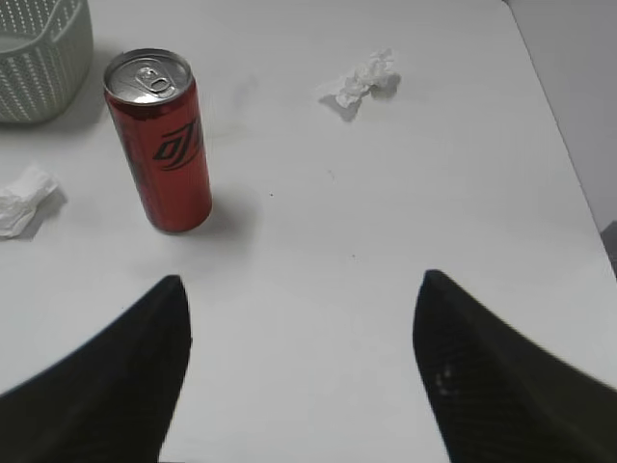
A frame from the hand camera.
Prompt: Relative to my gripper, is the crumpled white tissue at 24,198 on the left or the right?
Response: Left, no doubt.

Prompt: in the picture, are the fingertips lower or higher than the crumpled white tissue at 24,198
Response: In the picture, the fingertips appear lower than the crumpled white tissue at 24,198.

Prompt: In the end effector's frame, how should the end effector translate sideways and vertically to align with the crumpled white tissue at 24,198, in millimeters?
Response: It's 222 mm left and 74 mm down.

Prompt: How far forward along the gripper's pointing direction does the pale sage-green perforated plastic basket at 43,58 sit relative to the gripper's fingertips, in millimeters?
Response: I'd say 332 mm.

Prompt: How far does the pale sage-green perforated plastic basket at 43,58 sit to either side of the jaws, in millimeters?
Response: Around 217 mm left.

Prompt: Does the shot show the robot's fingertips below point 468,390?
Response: No.

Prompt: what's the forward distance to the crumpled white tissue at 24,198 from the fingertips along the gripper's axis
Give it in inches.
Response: 10.3 in along the approach axis.

